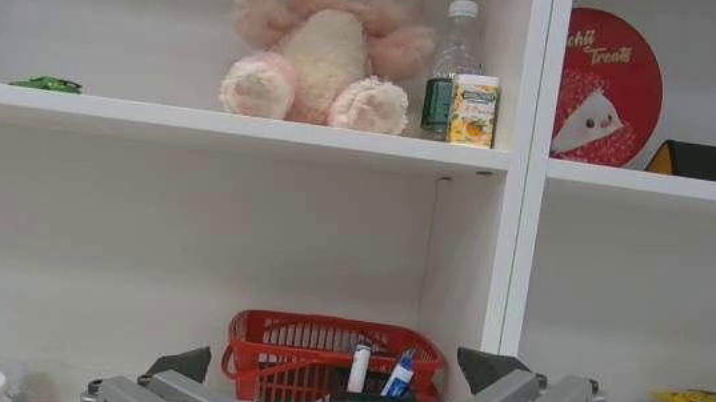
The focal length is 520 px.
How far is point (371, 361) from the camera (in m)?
0.557
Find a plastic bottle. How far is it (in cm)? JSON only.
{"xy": [456, 57], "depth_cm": 59.0}
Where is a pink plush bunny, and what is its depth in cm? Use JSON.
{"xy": [340, 27], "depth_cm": 59.7}
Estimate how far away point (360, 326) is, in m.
0.731
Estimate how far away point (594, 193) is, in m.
0.614
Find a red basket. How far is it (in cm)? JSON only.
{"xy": [287, 354], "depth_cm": 55.2}
